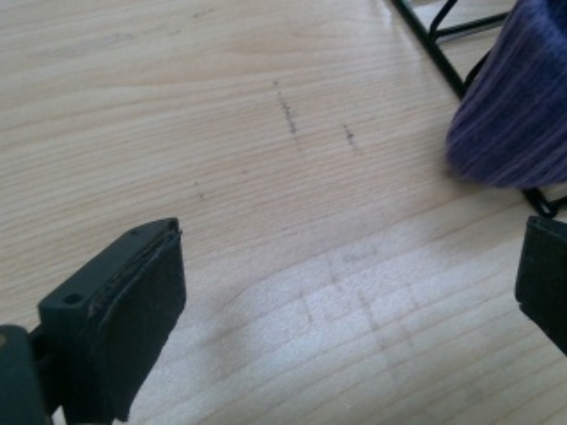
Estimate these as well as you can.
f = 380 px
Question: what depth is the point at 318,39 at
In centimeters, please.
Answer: 17.6

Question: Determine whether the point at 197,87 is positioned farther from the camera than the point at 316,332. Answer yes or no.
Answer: yes

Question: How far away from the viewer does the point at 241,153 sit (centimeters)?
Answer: 15.4

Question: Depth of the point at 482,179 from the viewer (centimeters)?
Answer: 12.9

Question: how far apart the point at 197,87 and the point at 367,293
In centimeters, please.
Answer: 11.1

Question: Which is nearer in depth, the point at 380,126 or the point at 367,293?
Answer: point at 367,293

